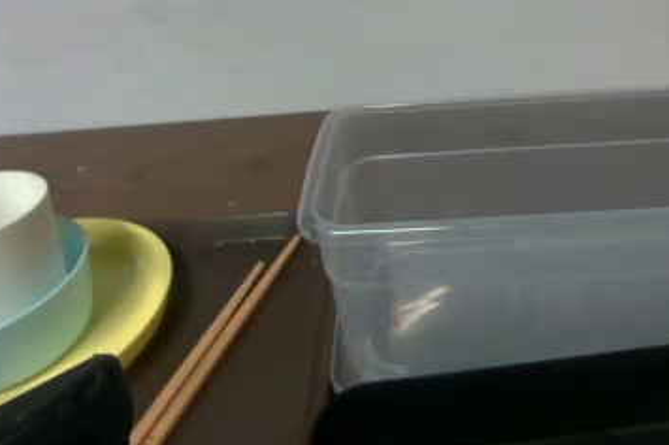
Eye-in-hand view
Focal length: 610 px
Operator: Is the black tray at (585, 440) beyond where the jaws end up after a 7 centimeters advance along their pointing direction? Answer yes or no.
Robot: yes
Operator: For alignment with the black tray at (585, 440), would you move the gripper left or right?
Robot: right
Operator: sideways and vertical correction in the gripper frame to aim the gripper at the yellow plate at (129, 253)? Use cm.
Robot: 19.0 centimeters left, then 13.4 centimeters down
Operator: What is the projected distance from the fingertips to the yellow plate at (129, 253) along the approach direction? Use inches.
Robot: around 10.6 inches
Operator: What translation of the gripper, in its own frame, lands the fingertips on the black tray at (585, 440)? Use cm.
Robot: 7.2 centimeters right, then 14.1 centimeters down, then 12.5 centimeters forward
